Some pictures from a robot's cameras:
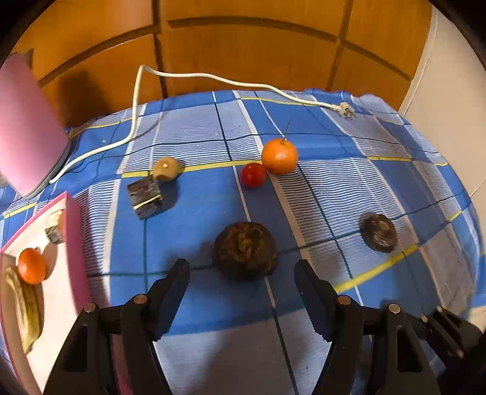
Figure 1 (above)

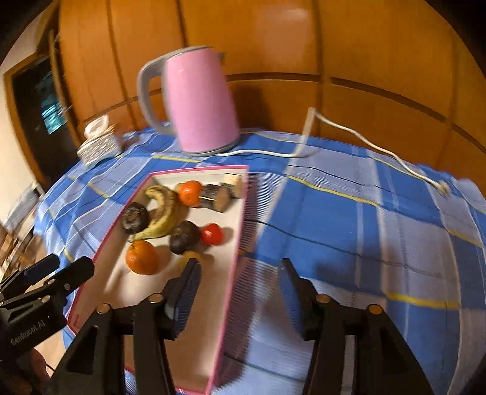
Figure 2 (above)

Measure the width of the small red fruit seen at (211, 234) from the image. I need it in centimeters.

2.6cm

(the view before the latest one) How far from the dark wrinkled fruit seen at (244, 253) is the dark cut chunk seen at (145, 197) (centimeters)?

8.9cm

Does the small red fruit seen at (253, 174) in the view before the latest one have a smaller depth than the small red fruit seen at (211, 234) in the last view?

yes

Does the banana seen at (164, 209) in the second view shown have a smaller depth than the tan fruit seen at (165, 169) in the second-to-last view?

no

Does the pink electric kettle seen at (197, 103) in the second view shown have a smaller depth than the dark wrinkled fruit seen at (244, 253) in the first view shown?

no

